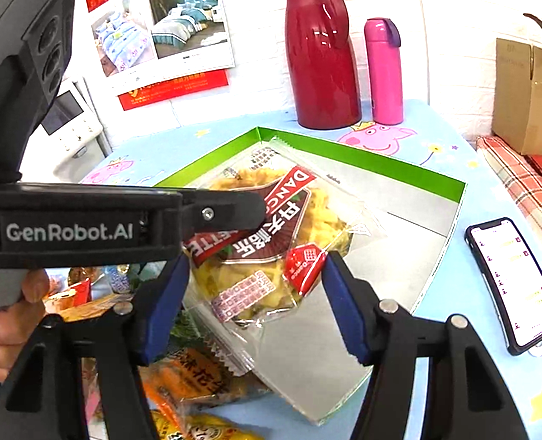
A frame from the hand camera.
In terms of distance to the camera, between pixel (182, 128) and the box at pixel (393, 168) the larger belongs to pixel (182, 128).
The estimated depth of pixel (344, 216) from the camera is 12.7 centimeters.
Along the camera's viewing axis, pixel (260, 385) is 15.5 centimeters out.
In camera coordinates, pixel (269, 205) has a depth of 13.4 centimeters.
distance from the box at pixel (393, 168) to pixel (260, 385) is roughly 21.6 centimeters
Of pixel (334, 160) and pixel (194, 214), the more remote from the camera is pixel (334, 160).
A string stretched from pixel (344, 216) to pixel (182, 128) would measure 63.0 centimeters.
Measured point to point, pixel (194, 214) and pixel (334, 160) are 22.0 centimeters apart.
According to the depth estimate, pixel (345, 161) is 27.1 centimeters from the camera.
